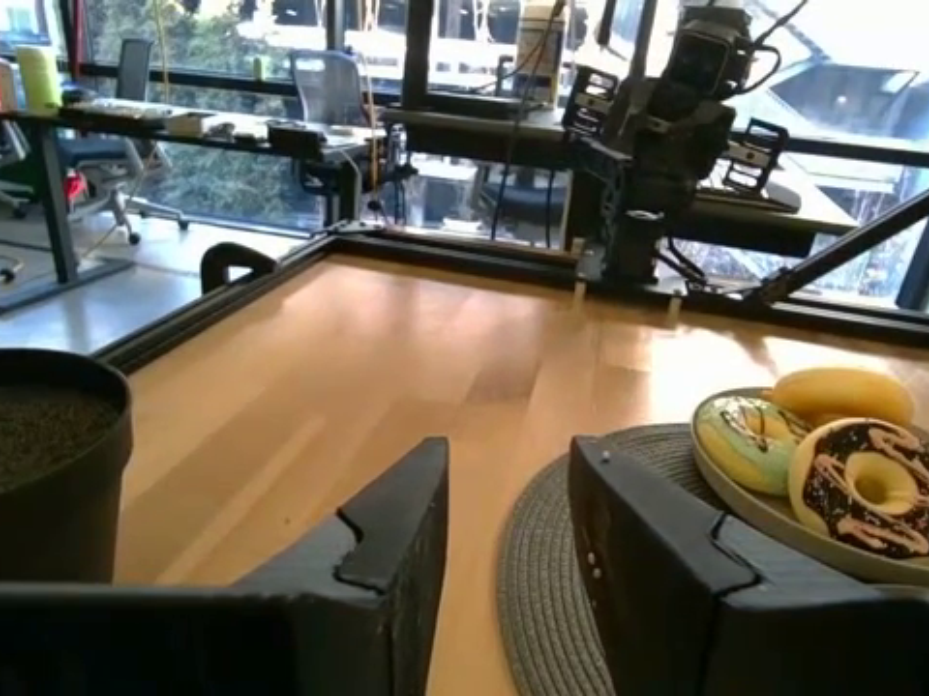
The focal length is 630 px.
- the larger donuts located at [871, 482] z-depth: 0.345 m
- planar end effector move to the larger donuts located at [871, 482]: right: 0.220 m and down: 0.129 m
